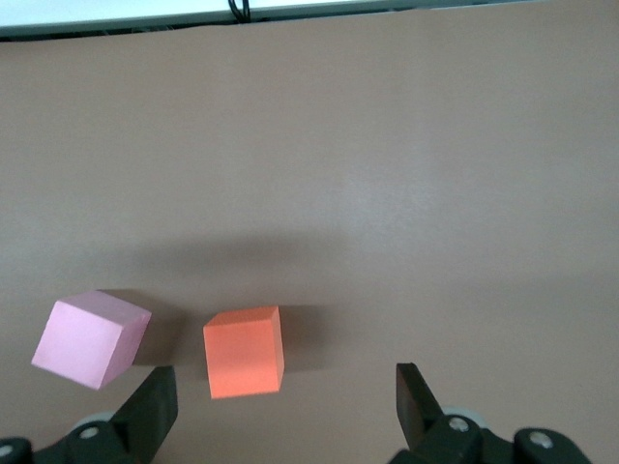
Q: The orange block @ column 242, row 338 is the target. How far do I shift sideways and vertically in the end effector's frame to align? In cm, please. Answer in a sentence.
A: To line the gripper up with the orange block @ column 242, row 338 in its own frame, it should move 4.7 centimeters to the left and 4.8 centimeters down.
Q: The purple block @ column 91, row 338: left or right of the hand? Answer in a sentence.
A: With respect to the fingers, the purple block @ column 91, row 338 is located on the left.
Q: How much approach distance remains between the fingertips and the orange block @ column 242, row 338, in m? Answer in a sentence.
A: Moving straight along its axis, the tool tip reaches the level of the orange block @ column 242, row 338 after 0.150 meters.
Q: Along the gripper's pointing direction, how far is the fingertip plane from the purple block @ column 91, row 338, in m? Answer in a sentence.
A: The fingertips would draw even with the purple block @ column 91, row 338 after a forward move of 0.152 meters.
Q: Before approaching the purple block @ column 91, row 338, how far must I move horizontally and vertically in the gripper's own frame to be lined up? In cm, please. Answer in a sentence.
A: The alignment correction needed for the purple block @ column 91, row 338 in the tool frame is 17.7 centimeters to the left and 4.8 centimeters down.
